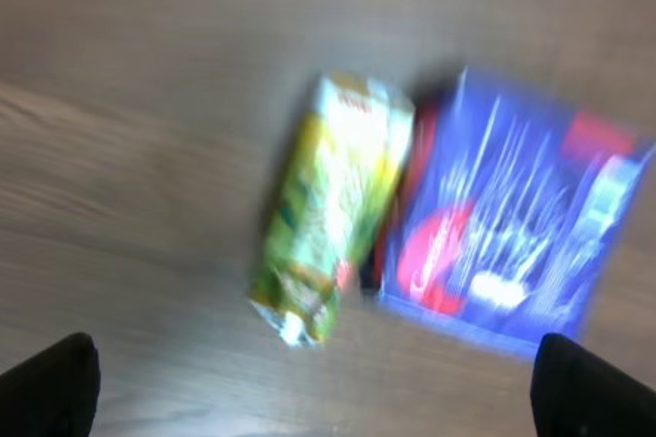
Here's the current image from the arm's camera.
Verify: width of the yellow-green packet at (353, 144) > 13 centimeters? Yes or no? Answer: no
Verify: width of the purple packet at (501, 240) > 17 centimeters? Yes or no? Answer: no
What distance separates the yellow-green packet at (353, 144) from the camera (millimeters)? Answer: approx. 239 millimeters
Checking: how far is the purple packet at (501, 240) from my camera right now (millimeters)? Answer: approx. 233 millimeters
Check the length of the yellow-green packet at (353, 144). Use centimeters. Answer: approx. 14.6 centimeters
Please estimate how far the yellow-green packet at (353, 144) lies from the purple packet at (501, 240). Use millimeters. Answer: approx. 86 millimeters
